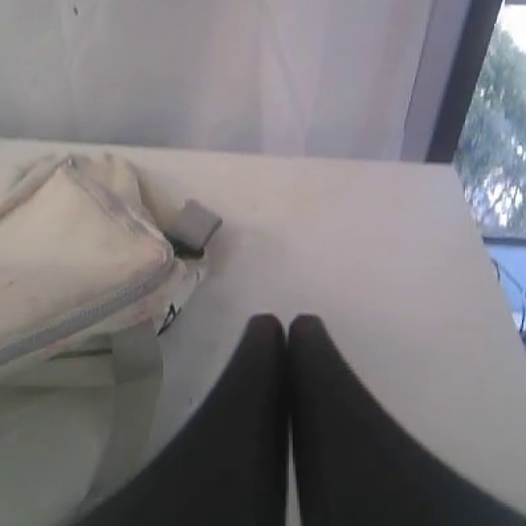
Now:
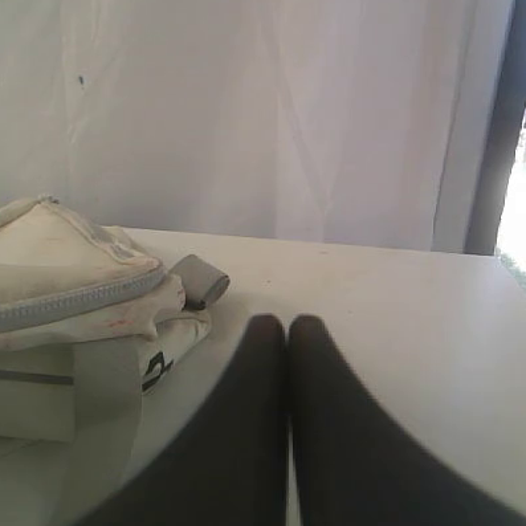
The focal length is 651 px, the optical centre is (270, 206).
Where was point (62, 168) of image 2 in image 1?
[66, 93]
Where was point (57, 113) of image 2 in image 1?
[57, 45]
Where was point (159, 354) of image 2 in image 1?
[171, 307]
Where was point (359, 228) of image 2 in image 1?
[338, 138]
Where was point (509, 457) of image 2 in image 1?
[431, 383]
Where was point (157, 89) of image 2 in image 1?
[149, 23]
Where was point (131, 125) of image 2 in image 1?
[127, 55]
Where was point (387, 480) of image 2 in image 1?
on the gripper
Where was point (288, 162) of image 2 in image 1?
[274, 85]
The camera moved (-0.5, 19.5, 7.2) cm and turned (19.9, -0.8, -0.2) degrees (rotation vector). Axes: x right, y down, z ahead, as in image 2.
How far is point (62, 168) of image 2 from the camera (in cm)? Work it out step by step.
Match in image 1: (66, 93)
Lens distortion: small
Without the rotation = (66, 93) rotated by (-19.9, 0.8, 0.2) degrees = (76, 321)
Shift in y = 321 − 168 = 153 px
Pixels from centre = 321 − 206 = 115 px
Depth = (focal length × move down − pixels from centre × move ahead) / shift = (651 × 19.5 − 115 × 7.2) / 153 = (12694.5 − 828) / 153 = 11866.5 / 153 = 77.6 cm
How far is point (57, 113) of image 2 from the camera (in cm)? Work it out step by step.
Match in image 1: (57, 45)
Lens distortion: small
Without the rotation = (57, 45) rotated by (-19.9, 0.8, 0.2) degrees = (72, 274)
Shift in y = 274 − 113 = 161 px
Pixels from centre = 274 − 206 = 68 px
Depth = (focal length × move down − pixels from centre × move ahead) / shift = (651 × 19.5 − 68 × 7.2) / 161 = (12694.5 − 489.6) / 161 = 12204.9 / 161 = 75.8 cm
